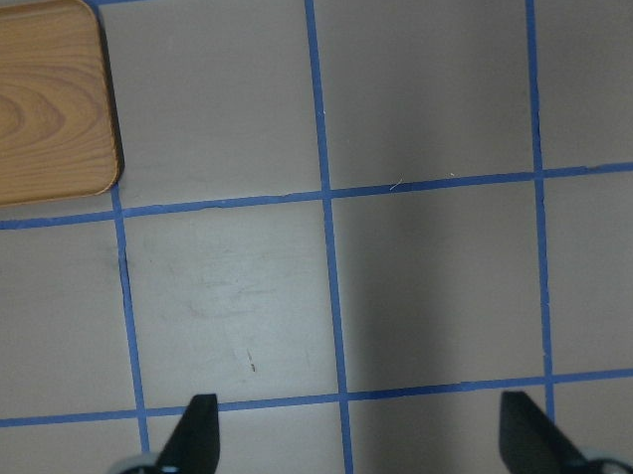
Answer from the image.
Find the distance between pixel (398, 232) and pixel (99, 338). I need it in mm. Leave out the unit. 373
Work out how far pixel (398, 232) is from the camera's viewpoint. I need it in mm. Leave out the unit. 527
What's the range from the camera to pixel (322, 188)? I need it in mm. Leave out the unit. 526
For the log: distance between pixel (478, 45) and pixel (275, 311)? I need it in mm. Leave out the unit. 379
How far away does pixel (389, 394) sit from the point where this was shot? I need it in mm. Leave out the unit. 542
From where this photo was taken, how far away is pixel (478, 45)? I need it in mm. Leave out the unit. 509
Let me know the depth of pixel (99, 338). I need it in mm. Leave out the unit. 546
